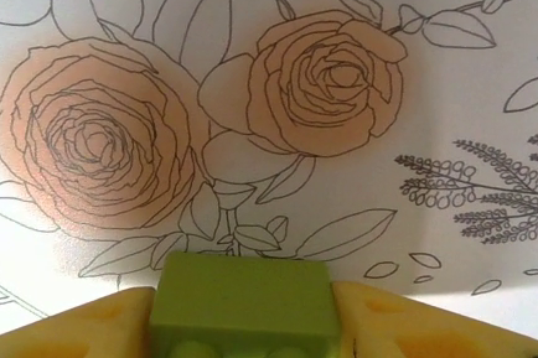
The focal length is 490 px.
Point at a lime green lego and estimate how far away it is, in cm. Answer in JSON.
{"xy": [244, 301], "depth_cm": 8.5}
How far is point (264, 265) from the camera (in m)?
0.09
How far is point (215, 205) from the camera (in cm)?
9.2
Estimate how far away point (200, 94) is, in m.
0.08
